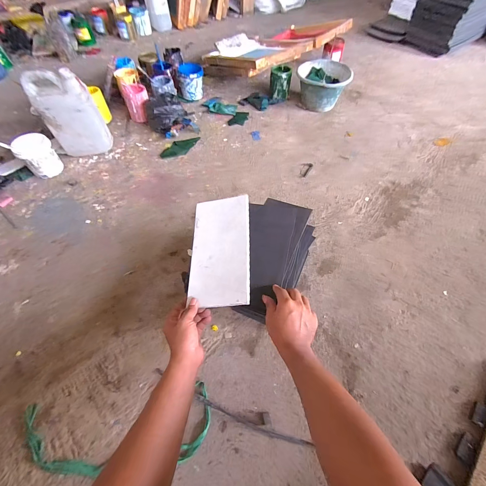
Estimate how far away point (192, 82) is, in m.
1.270
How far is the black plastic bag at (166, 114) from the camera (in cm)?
119.4
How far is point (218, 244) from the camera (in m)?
0.595
